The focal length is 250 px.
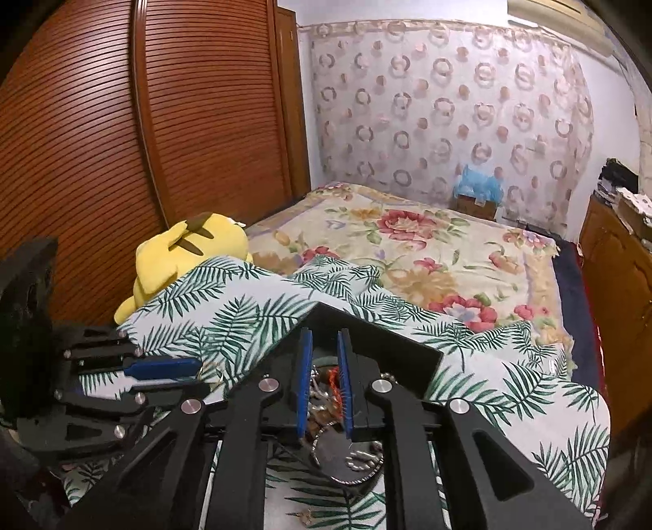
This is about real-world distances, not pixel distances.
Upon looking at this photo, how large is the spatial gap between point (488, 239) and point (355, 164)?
1.432 m

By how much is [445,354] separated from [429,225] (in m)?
0.946

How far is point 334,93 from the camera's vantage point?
5.621 feet

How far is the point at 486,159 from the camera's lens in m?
1.432

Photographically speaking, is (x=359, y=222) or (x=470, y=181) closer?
(x=359, y=222)

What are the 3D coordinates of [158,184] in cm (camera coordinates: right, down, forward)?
(-58.4, -31.6, 69.6)

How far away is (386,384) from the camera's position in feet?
0.260

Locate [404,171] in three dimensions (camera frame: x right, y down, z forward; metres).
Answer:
(0.639, -0.842, 1.840)

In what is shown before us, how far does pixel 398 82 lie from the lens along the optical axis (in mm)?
1420

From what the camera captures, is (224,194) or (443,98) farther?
(443,98)

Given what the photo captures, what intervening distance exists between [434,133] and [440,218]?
94.3cm

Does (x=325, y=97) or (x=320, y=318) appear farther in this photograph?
(x=325, y=97)

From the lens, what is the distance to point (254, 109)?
943 millimetres

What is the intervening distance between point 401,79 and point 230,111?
4.462 ft

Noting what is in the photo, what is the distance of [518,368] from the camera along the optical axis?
0.199m

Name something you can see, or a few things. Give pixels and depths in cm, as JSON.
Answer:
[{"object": "yellow plush toy", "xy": [183, 257], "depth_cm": 60.9}, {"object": "floral bed", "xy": [427, 253], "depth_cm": 88.5}, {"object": "box", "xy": [390, 347], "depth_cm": 20.7}]

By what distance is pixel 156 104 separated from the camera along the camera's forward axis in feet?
1.835

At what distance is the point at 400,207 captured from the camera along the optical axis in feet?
3.978
